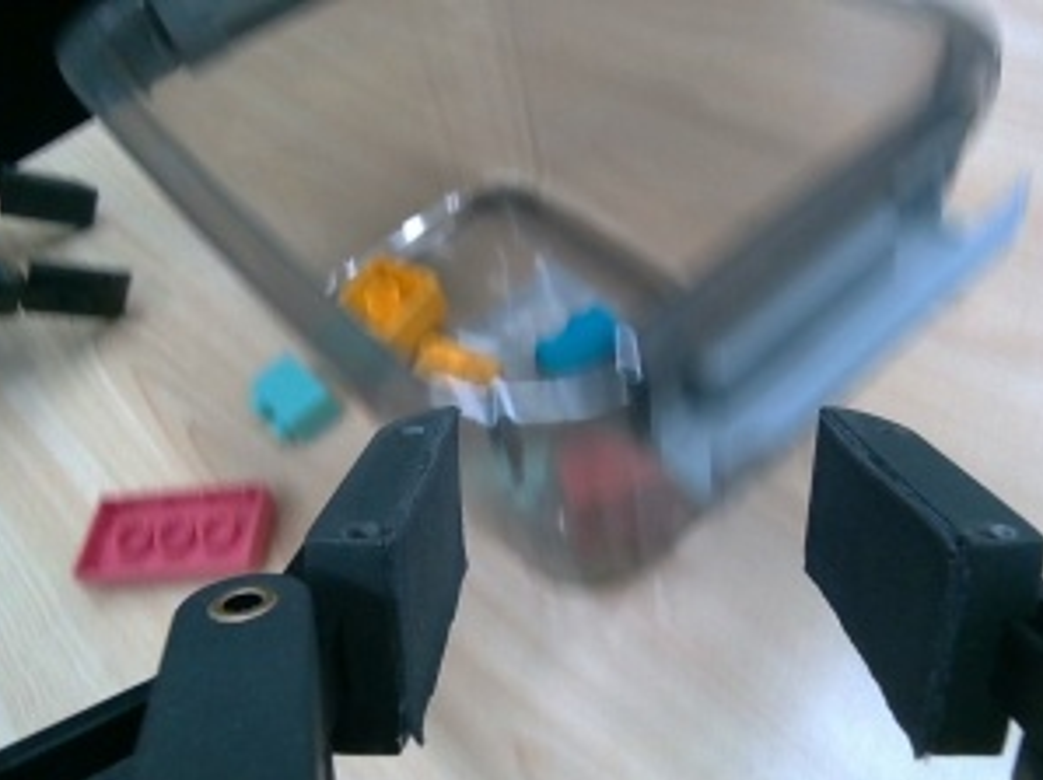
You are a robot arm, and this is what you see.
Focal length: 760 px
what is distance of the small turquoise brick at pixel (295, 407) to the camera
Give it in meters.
~0.282 meters
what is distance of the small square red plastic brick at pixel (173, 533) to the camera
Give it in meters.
~0.265 meters
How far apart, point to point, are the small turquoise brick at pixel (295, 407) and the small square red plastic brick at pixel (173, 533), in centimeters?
~6.0 centimeters
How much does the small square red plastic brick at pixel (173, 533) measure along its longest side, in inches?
~2.6 inches
